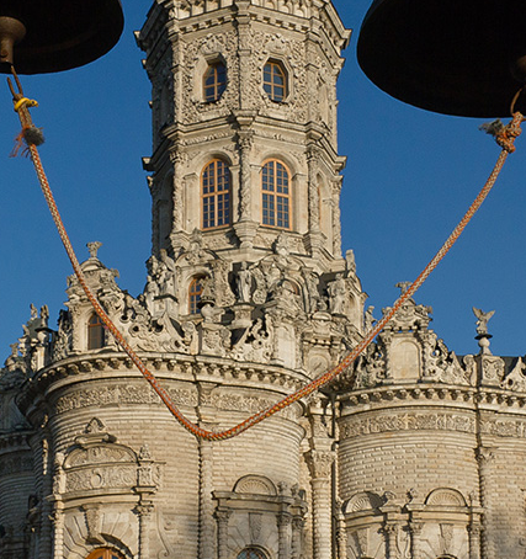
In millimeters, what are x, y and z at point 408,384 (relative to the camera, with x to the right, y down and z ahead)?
(4963, 3595, 43098)

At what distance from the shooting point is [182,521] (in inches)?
1467

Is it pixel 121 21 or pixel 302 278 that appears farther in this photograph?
pixel 302 278

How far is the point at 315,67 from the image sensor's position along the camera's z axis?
48.8 metres

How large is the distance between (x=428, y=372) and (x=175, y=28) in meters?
16.5

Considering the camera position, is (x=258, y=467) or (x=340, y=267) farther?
(x=340, y=267)

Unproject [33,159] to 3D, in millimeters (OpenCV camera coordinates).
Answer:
(-1224, -642, 6748)

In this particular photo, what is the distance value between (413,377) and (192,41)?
15583mm

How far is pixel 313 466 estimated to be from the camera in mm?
43650

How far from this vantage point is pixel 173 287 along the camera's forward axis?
41048mm

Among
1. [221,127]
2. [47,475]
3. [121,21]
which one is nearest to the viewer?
[121,21]

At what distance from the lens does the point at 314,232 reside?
46521 mm

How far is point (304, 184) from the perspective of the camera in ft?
154

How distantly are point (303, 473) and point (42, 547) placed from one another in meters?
9.58

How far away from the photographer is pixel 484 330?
45534 mm

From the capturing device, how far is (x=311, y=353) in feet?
147

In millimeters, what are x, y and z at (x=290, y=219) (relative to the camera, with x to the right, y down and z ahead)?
(1000, -2206, 46556)

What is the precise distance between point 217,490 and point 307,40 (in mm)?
19058

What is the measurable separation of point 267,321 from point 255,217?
602cm

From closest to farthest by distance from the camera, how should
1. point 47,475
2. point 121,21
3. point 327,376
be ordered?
point 121,21, point 327,376, point 47,475

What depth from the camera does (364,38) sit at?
20.9 ft

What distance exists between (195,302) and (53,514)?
33.0 feet

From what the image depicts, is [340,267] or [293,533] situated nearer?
[293,533]
